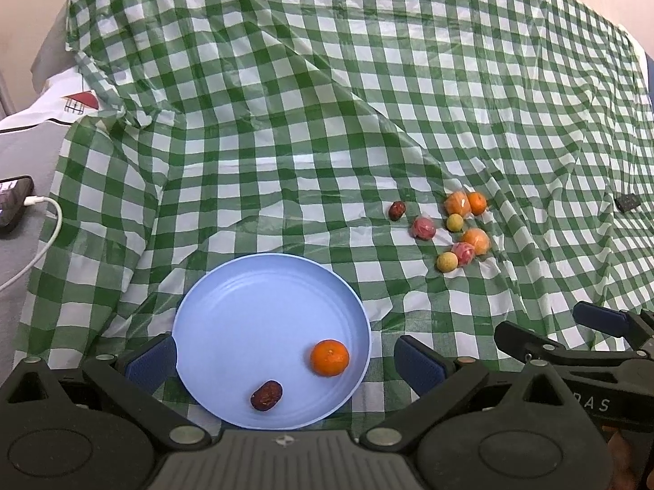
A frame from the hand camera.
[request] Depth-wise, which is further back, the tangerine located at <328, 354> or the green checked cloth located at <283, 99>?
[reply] The more distant is the green checked cloth.
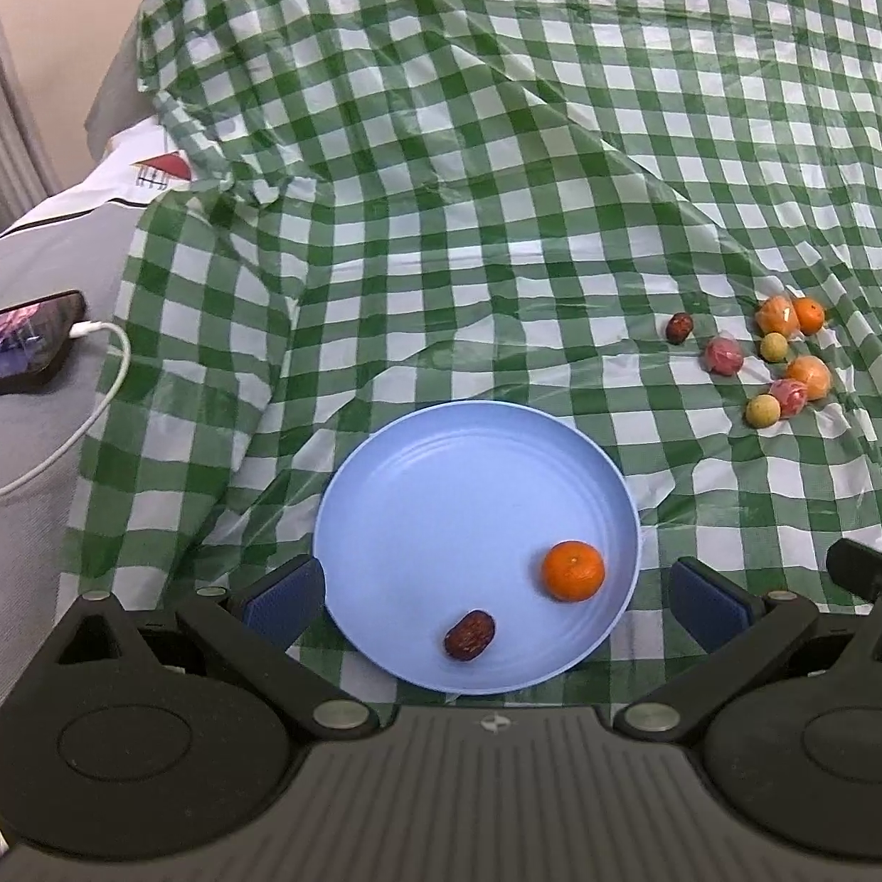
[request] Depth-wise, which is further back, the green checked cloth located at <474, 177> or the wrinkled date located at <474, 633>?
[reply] The more distant is the green checked cloth.
